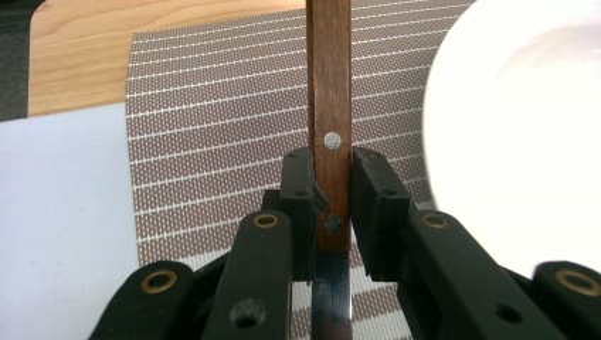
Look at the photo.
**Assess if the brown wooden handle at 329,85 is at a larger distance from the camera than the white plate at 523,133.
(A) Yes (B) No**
(B) No

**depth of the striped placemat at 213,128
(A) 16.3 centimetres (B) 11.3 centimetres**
(A) 16.3 centimetres

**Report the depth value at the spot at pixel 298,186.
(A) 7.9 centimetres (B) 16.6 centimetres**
(A) 7.9 centimetres

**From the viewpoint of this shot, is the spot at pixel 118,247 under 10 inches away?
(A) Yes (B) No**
(A) Yes

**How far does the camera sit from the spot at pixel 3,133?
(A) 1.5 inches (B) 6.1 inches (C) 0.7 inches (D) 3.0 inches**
(B) 6.1 inches

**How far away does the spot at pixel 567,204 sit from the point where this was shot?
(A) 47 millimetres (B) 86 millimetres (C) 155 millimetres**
(C) 155 millimetres

